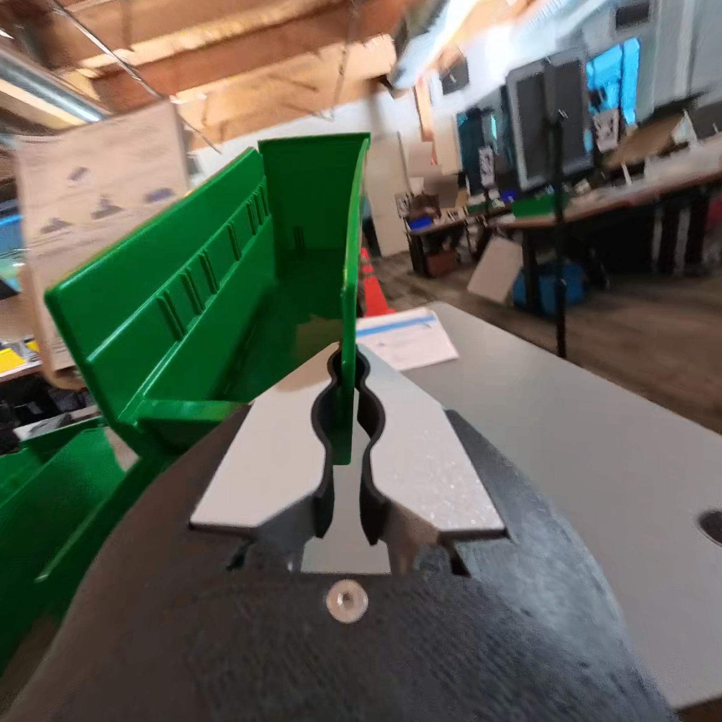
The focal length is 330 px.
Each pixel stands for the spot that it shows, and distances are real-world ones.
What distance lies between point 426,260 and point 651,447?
459.7cm

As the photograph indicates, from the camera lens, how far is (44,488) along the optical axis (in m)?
0.31

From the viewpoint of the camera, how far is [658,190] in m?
1.92

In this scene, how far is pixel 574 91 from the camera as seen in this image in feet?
3.32

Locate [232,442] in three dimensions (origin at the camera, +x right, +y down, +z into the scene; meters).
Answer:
(-0.032, 0.021, 0.081)

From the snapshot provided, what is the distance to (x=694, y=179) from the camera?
6.298ft

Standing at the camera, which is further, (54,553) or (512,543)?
(54,553)

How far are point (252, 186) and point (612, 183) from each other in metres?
3.06

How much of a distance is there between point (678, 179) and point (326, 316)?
2648 millimetres

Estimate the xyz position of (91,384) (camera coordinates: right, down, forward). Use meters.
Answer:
(-0.105, 0.010, 0.124)

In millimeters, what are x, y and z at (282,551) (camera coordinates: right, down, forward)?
(-16, 40, 66)

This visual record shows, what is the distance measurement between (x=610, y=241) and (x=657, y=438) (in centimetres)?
320.8

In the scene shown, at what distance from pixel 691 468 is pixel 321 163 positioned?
15.86 inches

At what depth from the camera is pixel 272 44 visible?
4489mm

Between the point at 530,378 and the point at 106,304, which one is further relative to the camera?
the point at 530,378

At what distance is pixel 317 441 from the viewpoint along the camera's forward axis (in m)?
0.08

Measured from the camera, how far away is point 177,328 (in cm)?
17.4

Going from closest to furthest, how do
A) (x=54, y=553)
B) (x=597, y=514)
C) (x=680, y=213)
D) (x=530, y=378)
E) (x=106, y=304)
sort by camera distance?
(x=106, y=304) → (x=597, y=514) → (x=54, y=553) → (x=530, y=378) → (x=680, y=213)

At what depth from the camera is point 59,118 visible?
3.77m

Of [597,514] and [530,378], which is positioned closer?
[597,514]

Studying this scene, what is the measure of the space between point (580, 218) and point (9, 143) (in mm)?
4815

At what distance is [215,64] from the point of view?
4444 millimetres

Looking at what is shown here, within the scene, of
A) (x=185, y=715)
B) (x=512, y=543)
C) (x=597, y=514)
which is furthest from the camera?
(x=597, y=514)
